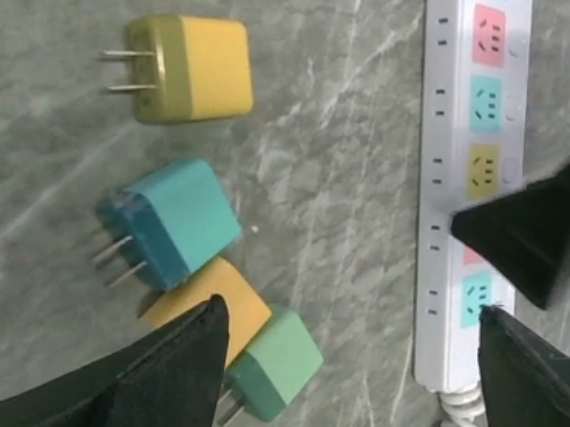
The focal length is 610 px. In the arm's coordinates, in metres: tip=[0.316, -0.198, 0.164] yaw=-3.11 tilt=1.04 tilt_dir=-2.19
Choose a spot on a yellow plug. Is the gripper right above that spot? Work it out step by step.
Yellow plug: at (187, 62)
Where the gripper would land: (104, 254)
Gap right in the picture ≈ 0.023 m
Gap up in the picture ≈ 0.078 m
Picture right, in the arm's axes = (cos(yaw), sin(yaw)) = (cos(-3.11), sin(-3.11)) = (-1.000, -0.032)
Picture up, in the arm's axes = (-sin(yaw), cos(yaw)) = (0.032, -1.000)
Move = gap right × picture right + gap up × picture up = 0.023 × (-1.000, -0.032) + 0.078 × (0.032, -1.000) = (-0.021, -0.079) m
New position = tip + move = (0.316, -0.198) + (-0.021, -0.079) = (0.295, -0.277) m
Length of the move = √((-0.021)² + (-0.079)²) = 0.082 m
Lined up (within 0.02 m)? 0.082 ≥ 0.02, so no
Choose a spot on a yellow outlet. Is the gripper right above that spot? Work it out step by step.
Yellow outlet: at (482, 155)
Where the gripper would land: (104, 254)
Gap right in the picture ≈ 0.226 m
Gap up in the picture ≈ 0.047 m
Picture right, in the arm's axes = (cos(yaw), sin(yaw)) = (cos(-3.11), sin(-3.11)) = (-1.000, -0.032)
Picture up, in the arm's axes = (-sin(yaw), cos(yaw)) = (0.032, -1.000)
Move = gap right × picture right + gap up × picture up = 0.226 × (-1.000, -0.032) + 0.047 × (0.032, -1.000) = (-0.224, -0.054) m
New position = tip + move = (0.316, -0.198) + (-0.224, -0.054) = (0.092, -0.252) m
Length of the move = √((-0.224)² + (-0.054)²) = 0.230 m
Lined up (within 0.02 m)? 0.230 ≥ 0.02, so no
